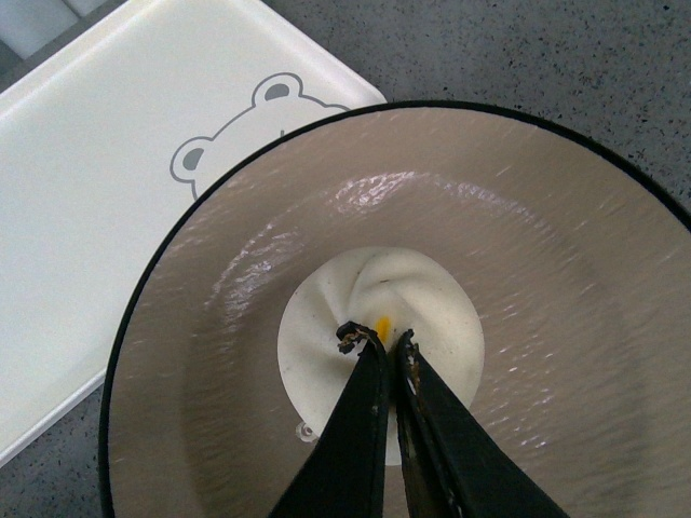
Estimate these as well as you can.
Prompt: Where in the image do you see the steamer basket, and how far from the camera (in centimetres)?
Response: I can't spot any steamer basket.

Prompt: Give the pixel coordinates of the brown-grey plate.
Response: [540, 248]

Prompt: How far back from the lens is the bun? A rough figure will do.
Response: 10 centimetres

